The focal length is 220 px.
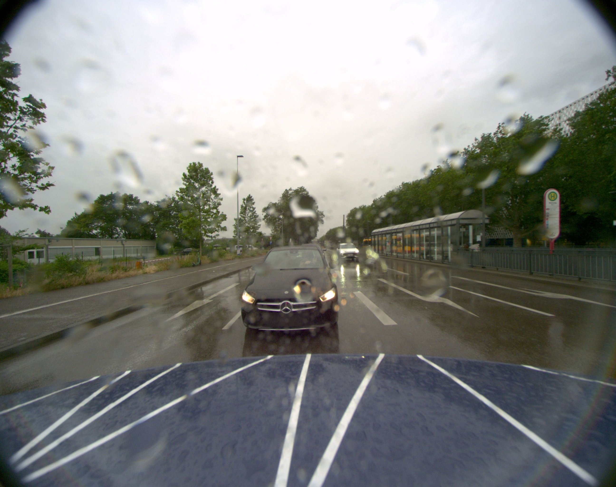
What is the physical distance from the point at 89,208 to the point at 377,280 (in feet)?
259

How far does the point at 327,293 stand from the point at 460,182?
3867 cm

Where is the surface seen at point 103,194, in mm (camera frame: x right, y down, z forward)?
(-51157, -12677, 53862)

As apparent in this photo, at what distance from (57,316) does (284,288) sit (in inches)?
230

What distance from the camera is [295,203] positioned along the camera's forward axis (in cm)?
5924

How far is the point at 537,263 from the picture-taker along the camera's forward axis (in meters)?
7.90

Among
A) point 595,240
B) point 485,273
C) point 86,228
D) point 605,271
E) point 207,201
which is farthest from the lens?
point 86,228

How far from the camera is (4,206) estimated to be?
6.59 metres

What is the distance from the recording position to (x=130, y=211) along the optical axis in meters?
56.2

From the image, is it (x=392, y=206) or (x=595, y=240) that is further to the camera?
(x=392, y=206)

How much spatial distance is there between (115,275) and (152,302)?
5277 mm

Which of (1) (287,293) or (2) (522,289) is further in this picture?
(2) (522,289)

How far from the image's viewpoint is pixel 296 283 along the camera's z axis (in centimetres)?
412

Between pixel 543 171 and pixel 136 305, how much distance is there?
41017 millimetres

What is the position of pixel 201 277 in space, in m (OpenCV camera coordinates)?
(-5.61, 1.64, 11.26)

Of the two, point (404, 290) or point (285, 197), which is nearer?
point (404, 290)

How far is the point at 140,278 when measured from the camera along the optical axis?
1078 cm

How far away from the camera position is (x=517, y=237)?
34.3 meters

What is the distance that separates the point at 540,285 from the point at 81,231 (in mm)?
83775

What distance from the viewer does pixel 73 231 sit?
190ft

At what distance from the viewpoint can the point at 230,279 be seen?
37.4ft

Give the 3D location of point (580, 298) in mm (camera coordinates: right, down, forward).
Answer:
(7505, 1439, 5985)

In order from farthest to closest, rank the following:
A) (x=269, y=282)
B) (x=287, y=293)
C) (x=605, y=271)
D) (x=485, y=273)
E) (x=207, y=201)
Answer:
(x=207, y=201)
(x=485, y=273)
(x=605, y=271)
(x=269, y=282)
(x=287, y=293)
